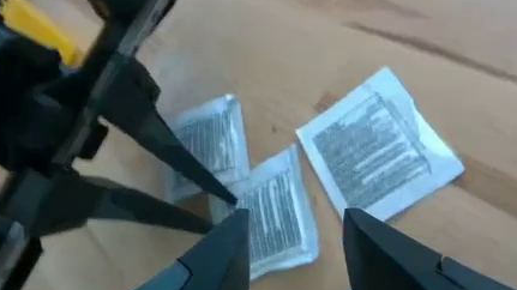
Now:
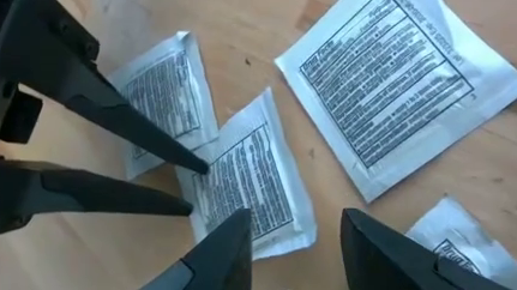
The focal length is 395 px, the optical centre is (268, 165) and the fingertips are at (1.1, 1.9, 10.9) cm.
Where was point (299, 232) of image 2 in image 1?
[305, 251]
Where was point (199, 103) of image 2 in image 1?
[236, 149]
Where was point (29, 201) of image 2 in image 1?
[100, 211]
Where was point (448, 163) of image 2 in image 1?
[412, 215]
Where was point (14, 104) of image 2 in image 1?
[93, 132]
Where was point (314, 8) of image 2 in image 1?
[328, 99]
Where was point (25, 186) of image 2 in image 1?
[99, 199]
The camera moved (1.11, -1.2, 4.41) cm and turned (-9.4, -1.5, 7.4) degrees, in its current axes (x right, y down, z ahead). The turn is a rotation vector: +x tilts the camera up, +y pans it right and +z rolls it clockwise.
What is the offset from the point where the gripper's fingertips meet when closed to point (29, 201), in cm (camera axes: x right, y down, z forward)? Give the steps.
Match in image 1: (100, 211)
Lens distortion: small
Corrected for the turn = (100, 211) rotated by (9.4, 1.5, -7.4) degrees = (117, 166)
Parallax in x = 117 - 29 = 88 px
Pixels from centre = 117 - 268 = -151 px
Depth = (focal length * move right - pixels from centre * move ahead) / parallax = (395 * 1.11 - (-151) * 4.41) / 88 = (438.45 - (-665.91)) / 88 = 1104.36 / 88 = 12.5 cm
Right of the camera = (x - centre x) * depth / focal length = (29 - 268) * 12.5 / 395 = -7.6 cm
Down from the camera = (y - centre y) * depth / focal length = (201 - 165) * 12.5 / 395 = 1.1 cm
Offset = (right, down, depth) - fingertips = (-7.6, 1.1, 12.5) - (1.1, 1.9, 10.9) = (-8.7, -0.8, 1.6) cm
Between the fingers? no
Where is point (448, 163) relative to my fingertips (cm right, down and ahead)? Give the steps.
Match in image 1: (412, 215)
Lens distortion: small
Corrected for the turn = (412, 215) rotated by (9.4, 1.5, -7.4) degrees = (424, 131)
Parallax in y = 131 - 163 = -32 px
Pixels from centre = 131 - 165 = -34 px
Depth = (focal length * move down - pixels from centre * move ahead) / parallax = (395 * (-1.2) - (-34) * 4.41) / (-32) = (-474 - (-149.94)) / (-32) = -324.06 / (-32) = 10.1 cm
Right of the camera = (x - centre x) * depth / focal length = (448 - 268) * 10.1 / 395 = 4.6 cm
Down from the camera = (y - centre y) * depth / focal length = (163 - 165) * 10.1 / 395 = -0.1 cm
Offset = (right, down, depth) - fingertips = (4.6, -0.1, 10.1) - (1.1, 1.9, 10.9) = (3.5, -2.0, -0.8) cm
Between the fingers? no
